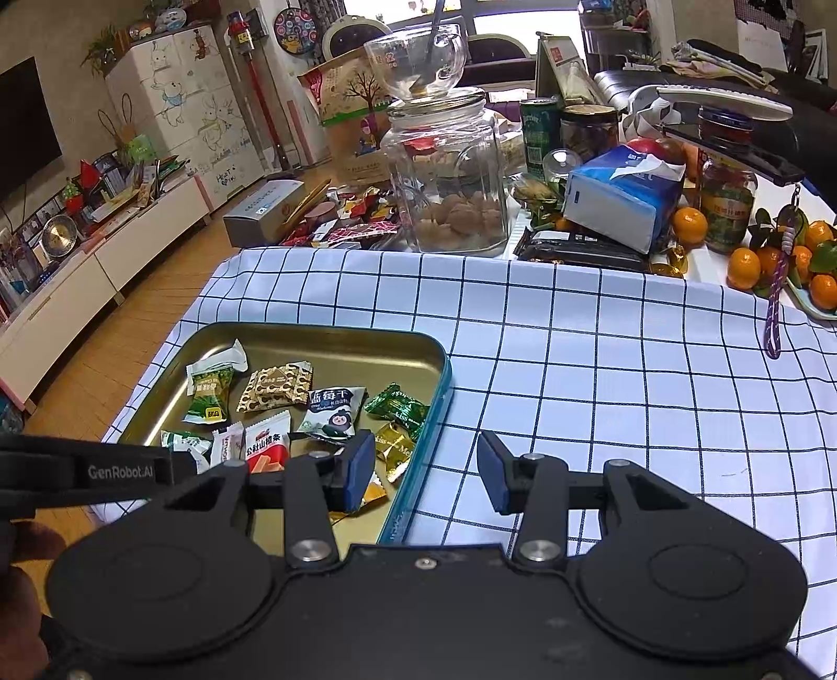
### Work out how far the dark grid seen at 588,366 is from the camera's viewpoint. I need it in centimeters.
Its depth is about 29.7 cm.

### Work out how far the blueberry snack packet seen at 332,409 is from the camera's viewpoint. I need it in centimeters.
Its depth is about 28.8 cm.

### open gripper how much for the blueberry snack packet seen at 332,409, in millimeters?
39 mm wide.

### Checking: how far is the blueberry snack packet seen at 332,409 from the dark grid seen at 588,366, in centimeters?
Somewhere around 20.4 cm.

